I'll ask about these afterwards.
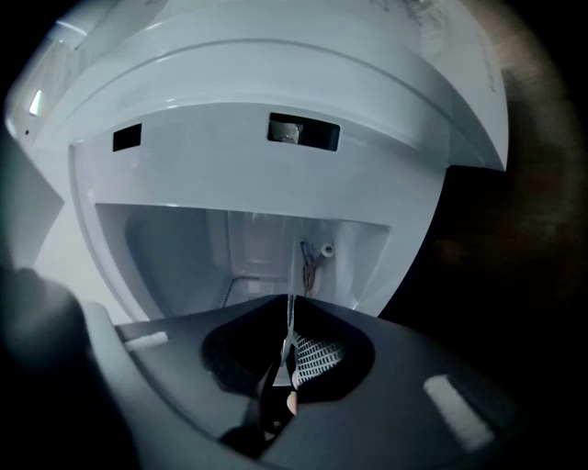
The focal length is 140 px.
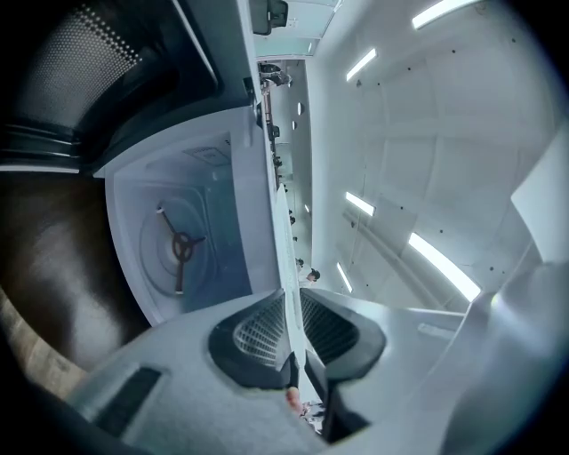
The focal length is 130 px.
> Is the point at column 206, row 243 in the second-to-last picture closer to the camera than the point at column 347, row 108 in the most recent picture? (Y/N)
Y
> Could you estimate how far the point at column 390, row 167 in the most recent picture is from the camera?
262.6 centimetres
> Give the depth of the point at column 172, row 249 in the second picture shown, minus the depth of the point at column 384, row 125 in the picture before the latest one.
17.5 centimetres
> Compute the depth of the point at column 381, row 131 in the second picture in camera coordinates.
256.4 centimetres
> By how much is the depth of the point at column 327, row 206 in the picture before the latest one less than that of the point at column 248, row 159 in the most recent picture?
4.9 centimetres
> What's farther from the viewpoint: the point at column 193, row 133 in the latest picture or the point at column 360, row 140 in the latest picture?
the point at column 360, row 140 in the latest picture
